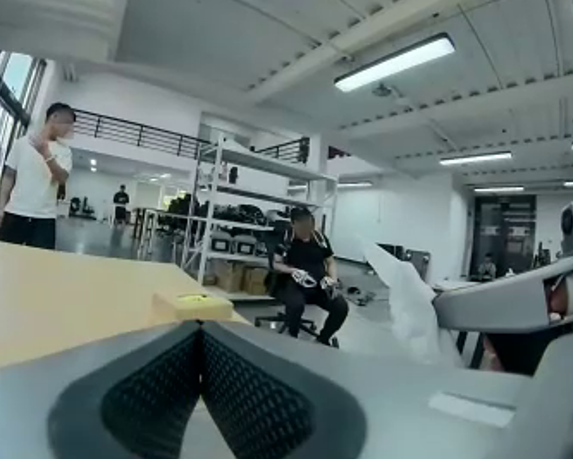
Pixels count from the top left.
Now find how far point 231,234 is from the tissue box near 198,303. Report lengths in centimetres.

Measured in 3D, the distance from the tissue box near 198,303 to point 231,234 is 250.5 cm.

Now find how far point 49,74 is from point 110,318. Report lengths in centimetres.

Measured in 3D, the distance from point 110,318 to point 49,74 is 651.8 cm.

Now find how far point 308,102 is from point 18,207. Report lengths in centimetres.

Measured in 3D, the distance from point 18,207 to point 308,102 is 362.7 cm.

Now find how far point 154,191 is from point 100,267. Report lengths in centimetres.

Measured in 3D, the distance from point 100,267 to point 154,191 is 476.1 cm.

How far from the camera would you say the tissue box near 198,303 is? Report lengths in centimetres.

Measured from the camera, the tissue box near 198,303 is 54.9 cm away.

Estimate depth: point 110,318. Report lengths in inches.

The z-distance from the camera to point 110,318 is 20.1 in.

